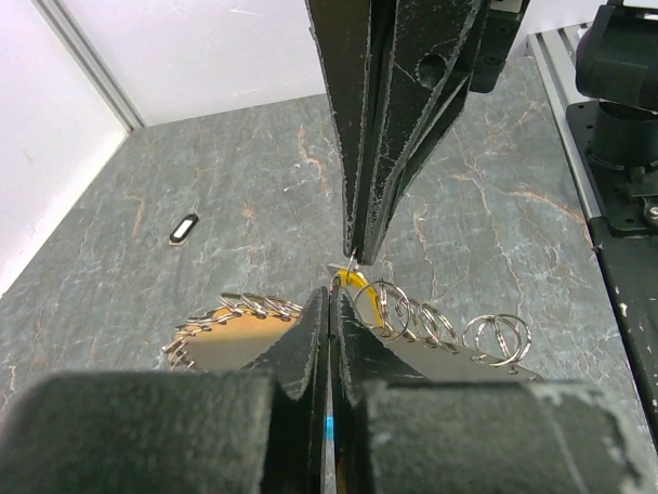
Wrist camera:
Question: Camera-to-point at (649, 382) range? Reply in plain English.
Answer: 28.2 centimetres from the camera.

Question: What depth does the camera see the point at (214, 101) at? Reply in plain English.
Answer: 78.3 centimetres or so.

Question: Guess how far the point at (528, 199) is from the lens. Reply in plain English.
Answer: I'd estimate 41.8 centimetres.

